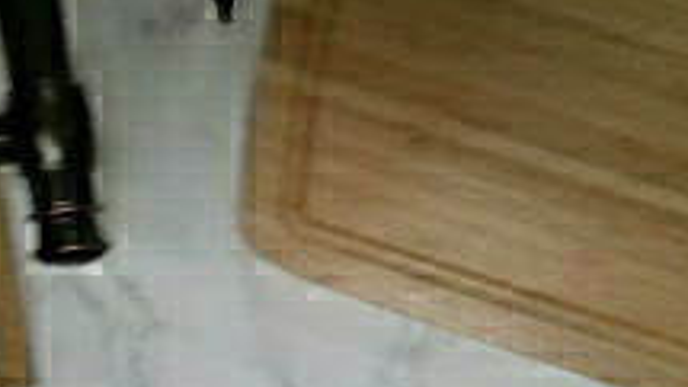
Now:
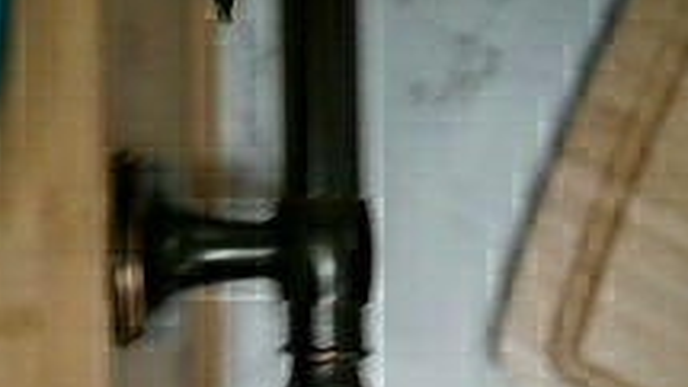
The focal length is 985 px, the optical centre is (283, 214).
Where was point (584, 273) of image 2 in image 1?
[297, 149]
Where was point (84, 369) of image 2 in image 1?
out of view
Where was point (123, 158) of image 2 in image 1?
out of view
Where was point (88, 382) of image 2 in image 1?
out of view
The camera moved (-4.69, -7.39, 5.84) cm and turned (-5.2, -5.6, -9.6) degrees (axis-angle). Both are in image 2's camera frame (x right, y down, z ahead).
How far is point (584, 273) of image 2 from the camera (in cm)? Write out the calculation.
Same point in image 1: (297, 149)
Lens distortion: small
With the camera's turn undone = (297, 149) rotated by (5.2, 5.6, 9.6) degrees = (412, 69)
Parallax in y = 69 − 273 = -204 px
Pixels from centre = 69 − 214 = -145 px
Depth = (focal length × move down − pixels from centre × move ahead) / parallax = (985 × (-7.39) − (-145) × 5.84) / (-204) = (-7279.15 − (-846.8)) / (-204) = -6432.35 / (-204) = 31.5 cm
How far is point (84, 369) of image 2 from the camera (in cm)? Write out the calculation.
Same point in image 1: out of view, so can't triangulate
Estimated depth ≈ 22.0 cm
